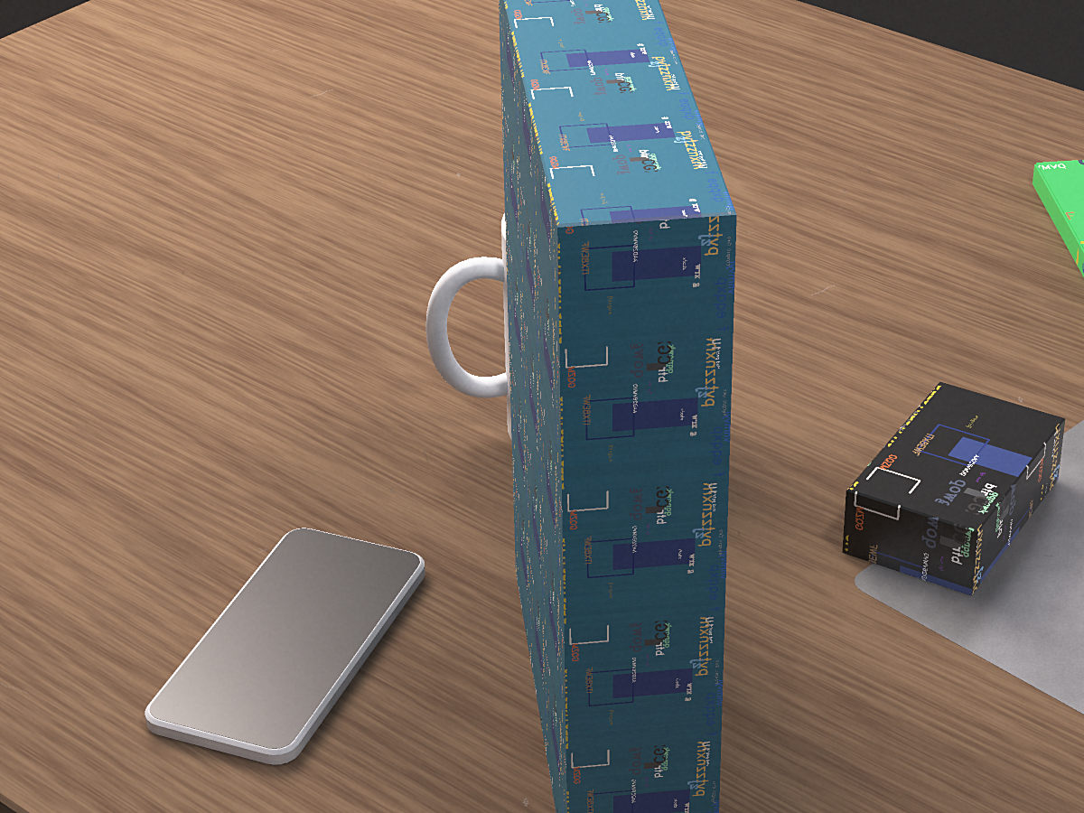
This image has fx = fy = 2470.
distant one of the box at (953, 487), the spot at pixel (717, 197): the box at (953, 487)
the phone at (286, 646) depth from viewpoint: 104cm
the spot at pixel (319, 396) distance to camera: 121cm
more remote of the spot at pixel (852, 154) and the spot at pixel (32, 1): the spot at pixel (32, 1)
